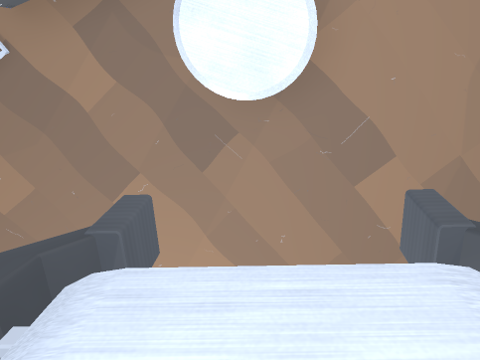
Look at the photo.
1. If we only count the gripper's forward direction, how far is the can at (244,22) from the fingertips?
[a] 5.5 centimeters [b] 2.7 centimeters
[a]
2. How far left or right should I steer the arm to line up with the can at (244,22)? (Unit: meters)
left by 0.015 meters
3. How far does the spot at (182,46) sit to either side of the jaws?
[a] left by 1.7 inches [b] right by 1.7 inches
[a]
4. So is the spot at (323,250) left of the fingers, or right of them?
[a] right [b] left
[a]
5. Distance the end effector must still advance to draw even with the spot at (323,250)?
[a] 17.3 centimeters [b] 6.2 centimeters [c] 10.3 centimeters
[a]
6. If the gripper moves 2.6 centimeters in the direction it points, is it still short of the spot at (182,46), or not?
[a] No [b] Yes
[b]
